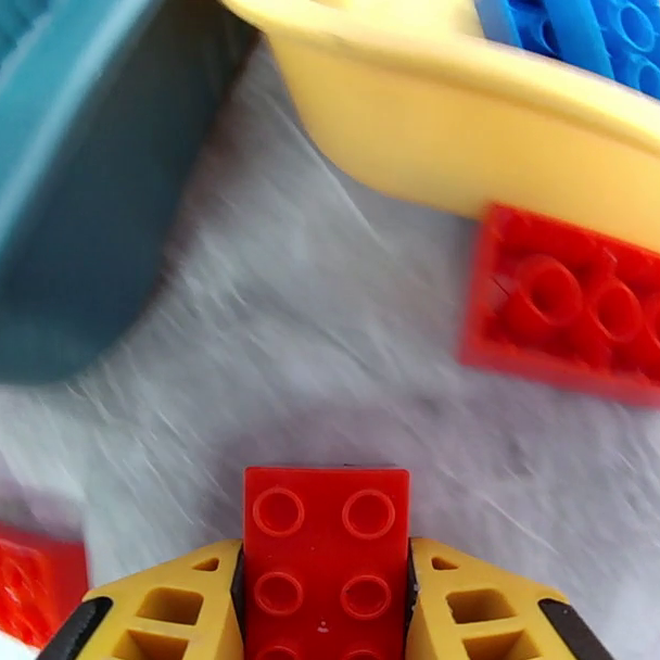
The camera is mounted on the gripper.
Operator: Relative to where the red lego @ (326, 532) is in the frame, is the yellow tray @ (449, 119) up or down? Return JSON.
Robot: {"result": "up"}
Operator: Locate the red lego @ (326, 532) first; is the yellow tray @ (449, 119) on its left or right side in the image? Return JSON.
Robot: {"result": "right"}
